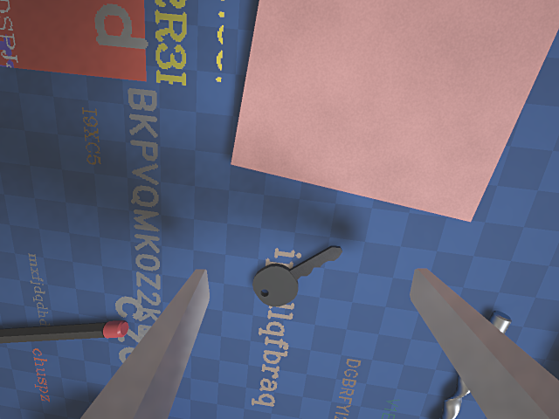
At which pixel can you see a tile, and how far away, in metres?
(390, 94), 0.098 metres

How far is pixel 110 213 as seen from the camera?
129 mm

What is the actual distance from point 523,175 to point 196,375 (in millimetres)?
184

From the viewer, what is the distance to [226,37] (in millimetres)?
104

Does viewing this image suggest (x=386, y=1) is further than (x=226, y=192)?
No

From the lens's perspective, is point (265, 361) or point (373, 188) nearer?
point (373, 188)

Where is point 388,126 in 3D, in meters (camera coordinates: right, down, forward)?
(0.040, -0.031, 0.101)

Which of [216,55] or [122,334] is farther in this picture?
[122,334]

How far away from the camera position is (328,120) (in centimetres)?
10.2

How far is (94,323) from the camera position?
0.144 meters

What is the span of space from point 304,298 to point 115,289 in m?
0.097

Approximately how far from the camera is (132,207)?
0.127 m

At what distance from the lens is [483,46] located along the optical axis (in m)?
0.091

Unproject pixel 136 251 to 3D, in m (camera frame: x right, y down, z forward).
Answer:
(-0.070, 0.021, 0.133)

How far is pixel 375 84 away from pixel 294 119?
3.1 cm

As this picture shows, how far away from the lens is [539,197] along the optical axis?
0.361 feet

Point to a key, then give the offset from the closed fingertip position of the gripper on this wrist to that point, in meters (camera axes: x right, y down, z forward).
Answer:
[287, 278], offset (-0.007, 0.006, 0.031)

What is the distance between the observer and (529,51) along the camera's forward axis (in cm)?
9.1

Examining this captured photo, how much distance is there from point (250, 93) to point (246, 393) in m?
0.154

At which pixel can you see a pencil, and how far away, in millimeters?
(65,332), 142 millimeters
